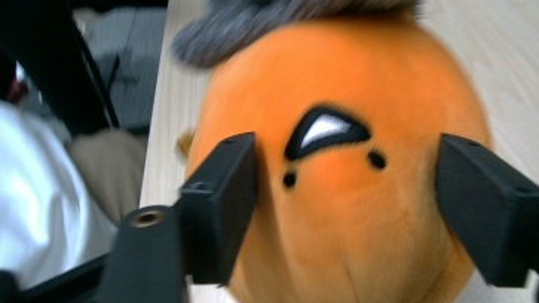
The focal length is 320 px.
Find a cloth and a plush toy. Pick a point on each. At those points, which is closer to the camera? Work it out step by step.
Cloth: at (58, 230), depth ≈ 23.3 cm
Plush toy: at (337, 80), depth ≈ 9.6 cm
Comparison: 9.6 < 23.3
Closer: plush toy
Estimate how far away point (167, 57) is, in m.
0.274
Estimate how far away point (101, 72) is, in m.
1.263
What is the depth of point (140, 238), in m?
0.058
